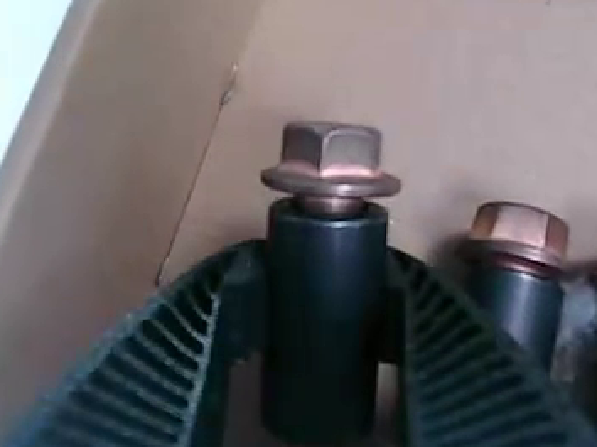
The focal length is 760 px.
The distance between the lens and the cardboard box located at (x=95, y=125) is 0.13 m.
From the lens, the surface at (x=225, y=272) is about 0.12 m away.
The bolt heads located at (x=331, y=156) lies at roughly 0.12 m from the camera.
The distance between the lens and the surface at (x=127, y=424) is 0.10 m.
In this photo, of the surface at (x=235, y=75) and the surface at (x=188, y=355), the one closer to the camera is the surface at (x=188, y=355).
